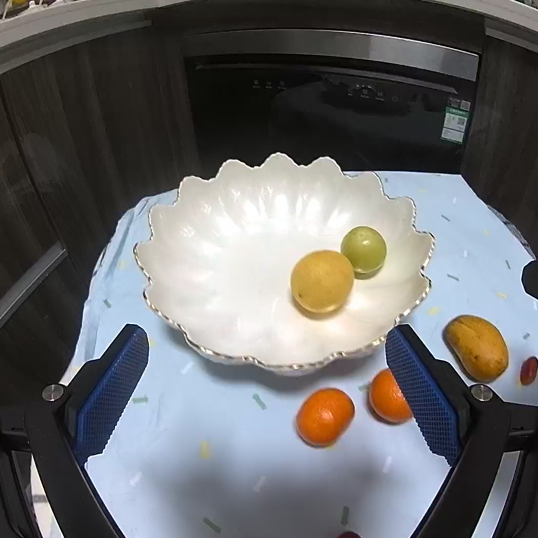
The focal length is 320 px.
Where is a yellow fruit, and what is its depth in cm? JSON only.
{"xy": [323, 274], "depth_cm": 26.3}
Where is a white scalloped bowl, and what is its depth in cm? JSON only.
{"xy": [217, 260], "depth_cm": 34.6}
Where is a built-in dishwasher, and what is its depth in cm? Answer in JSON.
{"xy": [360, 100], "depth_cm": 51.9}
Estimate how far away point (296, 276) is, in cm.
26.9
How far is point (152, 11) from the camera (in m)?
0.50
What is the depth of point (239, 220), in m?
0.38
